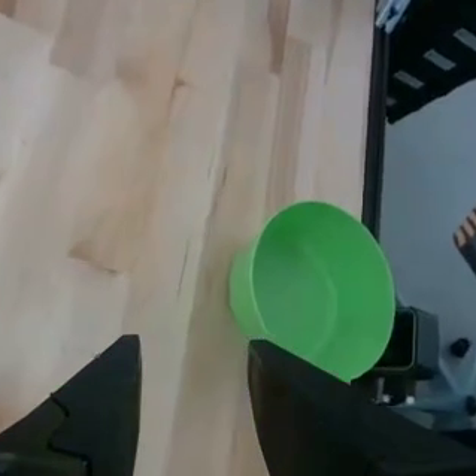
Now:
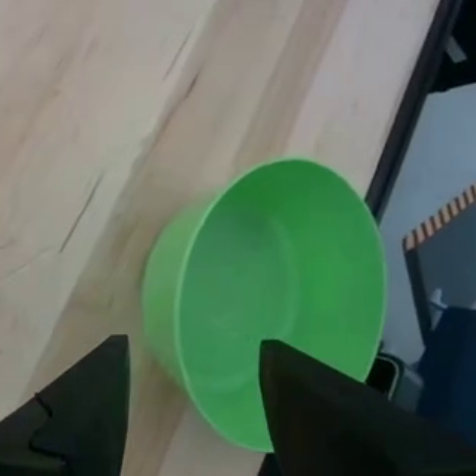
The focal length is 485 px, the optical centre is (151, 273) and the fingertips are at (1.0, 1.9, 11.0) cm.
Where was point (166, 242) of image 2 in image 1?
[237, 273]
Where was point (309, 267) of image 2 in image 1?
[336, 272]
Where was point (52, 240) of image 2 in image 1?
[171, 289]
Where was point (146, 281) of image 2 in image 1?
[232, 301]
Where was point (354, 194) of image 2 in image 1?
[351, 218]
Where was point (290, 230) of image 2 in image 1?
[316, 252]
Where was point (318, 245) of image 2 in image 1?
[336, 255]
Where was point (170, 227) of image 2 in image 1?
[236, 265]
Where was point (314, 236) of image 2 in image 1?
[331, 250]
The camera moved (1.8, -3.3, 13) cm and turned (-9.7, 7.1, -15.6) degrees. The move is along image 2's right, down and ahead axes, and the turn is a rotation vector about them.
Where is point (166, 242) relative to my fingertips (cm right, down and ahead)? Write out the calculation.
Same point in image 1: (237, 273)
Lens distortion: small
Without the rotation = (237, 273) rotated by (9.7, -7.1, 15.6) degrees = (185, 207)
Shift in y = 207 - 242 = -35 px
Pixels from centre = 207 - 273 = -66 px
Depth = (focal length * move down - pixels from centre * move ahead) / shift = (485 * (-3.3) - (-66) * 13) / (-35) = (-1600.5 - (-858)) / (-35) = -742.5 / (-35) = 21.2 cm
Right of the camera = (x - centre x) * depth / focal length = (166 - 151) * 21.2 / 485 = 0.7 cm
Down from the camera = (y - centre y) * depth / focal length = (242 - 273) * 21.2 / 485 = -1.4 cm
Offset = (right, down, depth) - fingertips = (0.7, -1.4, 21.2) - (1.0, 1.9, 11.0) = (-0.3, -3.3, 10.2) cm
If I closed now, would that point be between the fingertips? no
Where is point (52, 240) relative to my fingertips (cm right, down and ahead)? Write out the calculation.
Same point in image 1: (171, 289)
Lens distortion: small
Without the rotation = (171, 289) rotated by (9.7, -7.1, 15.6) degrees = (117, 204)
Shift in x = 117 - 52 = 65 px
Pixels from centre = 117 - 151 = -34 px
Depth = (focal length * move right - pixels from centre * move ahead) / shift = (485 * 1.8 - (-34) * 13) / 65 = (873 - (-442)) / 65 = 1315 / 65 = 20.2 cm
Right of the camera = (x - centre x) * depth / focal length = (52 - 151) * 20.2 / 485 = -4.1 cm
Down from the camera = (y - centre y) * depth / focal length = (240 - 273) * 20.2 / 485 = -1.4 cm
Offset = (right, down, depth) - fingertips = (-4.1, -1.4, 20.2) - (1.0, 1.9, 11.0) = (-5.1, -3.3, 9.2) cm
If I closed now, would that point be between the fingertips? no
